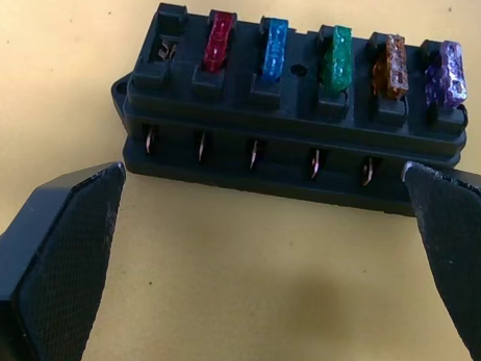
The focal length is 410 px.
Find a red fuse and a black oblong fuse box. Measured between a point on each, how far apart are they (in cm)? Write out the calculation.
Red fuse: at (224, 20), depth ≈ 12.3 cm
Black oblong fuse box: at (229, 103), depth ≈ 11.5 cm
Offset across the image ≈ 2.6 cm
Depth offset = 12.3 - 11.5 = 0.8 cm
Distance = √(offset across the image² + depth offset²) = √(2.6² + 0.8²) = 2.7 cm
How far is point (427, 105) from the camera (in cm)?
11.9
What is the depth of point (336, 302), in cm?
11.0
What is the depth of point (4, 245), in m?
0.062
